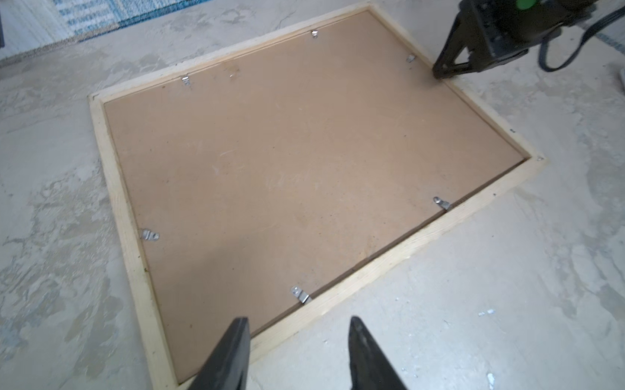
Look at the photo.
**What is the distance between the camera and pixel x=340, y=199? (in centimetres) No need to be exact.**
28 centimetres.

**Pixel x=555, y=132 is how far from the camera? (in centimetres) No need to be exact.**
34 centimetres.

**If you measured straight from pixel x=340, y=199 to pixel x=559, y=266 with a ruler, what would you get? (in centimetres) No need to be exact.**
23 centimetres.

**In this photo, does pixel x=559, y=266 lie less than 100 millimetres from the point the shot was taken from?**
No.

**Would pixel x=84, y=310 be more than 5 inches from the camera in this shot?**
Yes.

